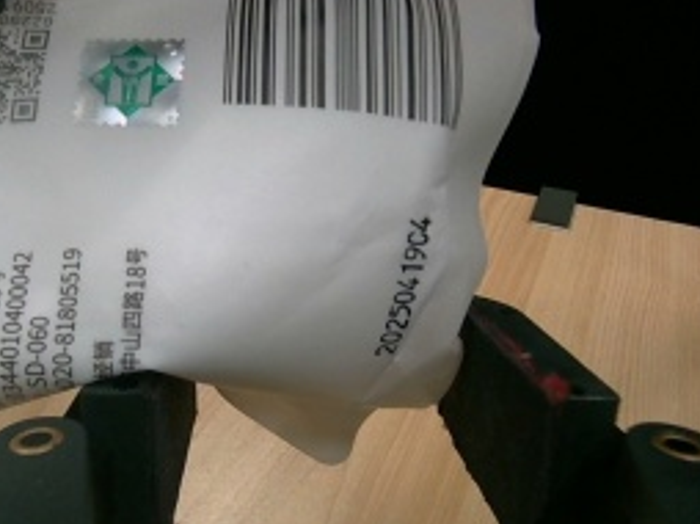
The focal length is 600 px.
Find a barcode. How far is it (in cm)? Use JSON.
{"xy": [340, 39], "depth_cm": 6.9}
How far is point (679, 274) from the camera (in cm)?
29.2
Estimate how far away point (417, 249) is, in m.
0.071
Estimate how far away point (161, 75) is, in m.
0.069
